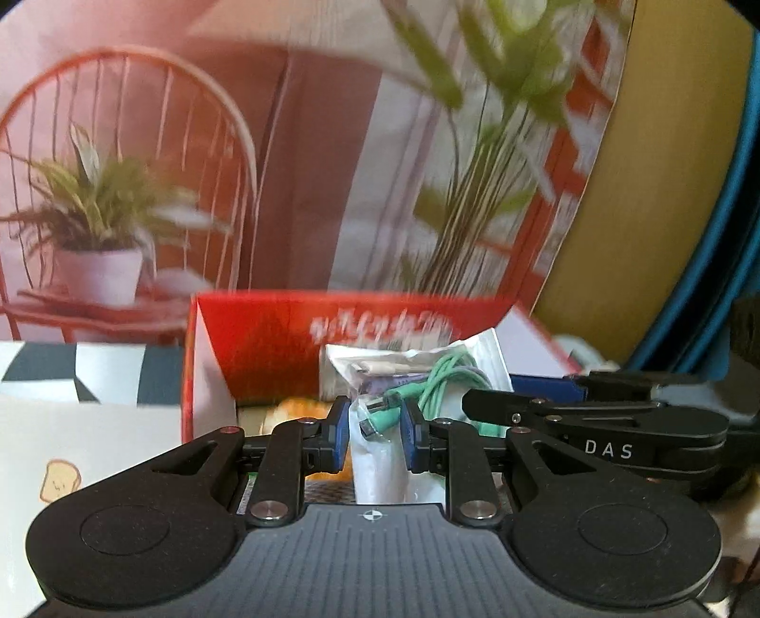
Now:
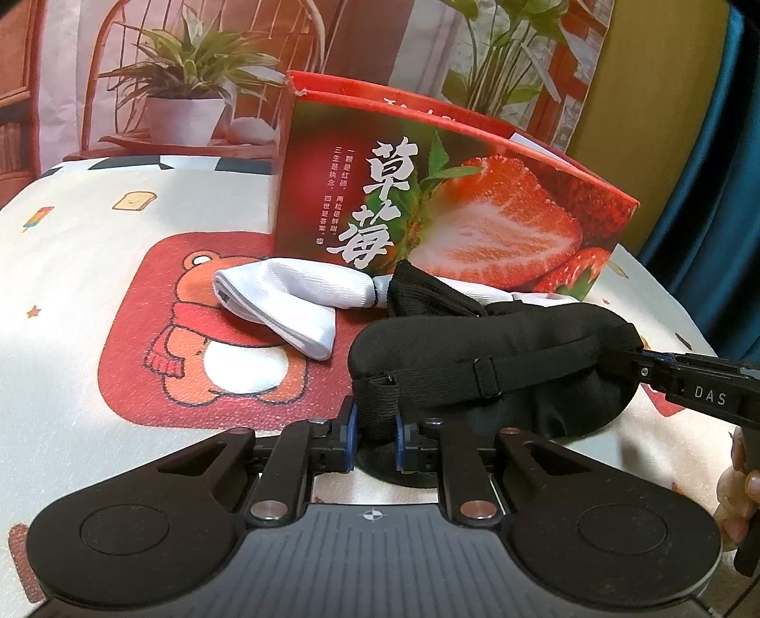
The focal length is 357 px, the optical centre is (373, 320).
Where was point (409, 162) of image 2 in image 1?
out of view
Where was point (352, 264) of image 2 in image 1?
out of view
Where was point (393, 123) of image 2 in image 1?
out of view
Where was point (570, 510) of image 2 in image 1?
on the gripper
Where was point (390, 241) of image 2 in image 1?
out of view
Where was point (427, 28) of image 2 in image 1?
[395, 131]
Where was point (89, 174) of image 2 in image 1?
[5, 396]
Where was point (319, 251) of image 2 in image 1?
out of view
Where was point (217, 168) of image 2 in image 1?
[141, 391]
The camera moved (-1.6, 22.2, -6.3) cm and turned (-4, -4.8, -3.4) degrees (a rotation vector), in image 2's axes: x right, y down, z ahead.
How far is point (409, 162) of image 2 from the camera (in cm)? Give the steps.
Match in image 1: out of view, so can't triangulate
Estimated depth ≈ 18.9 cm
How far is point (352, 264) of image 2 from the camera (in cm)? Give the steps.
Match in image 1: out of view, so can't triangulate
Estimated depth ≈ 23.0 cm
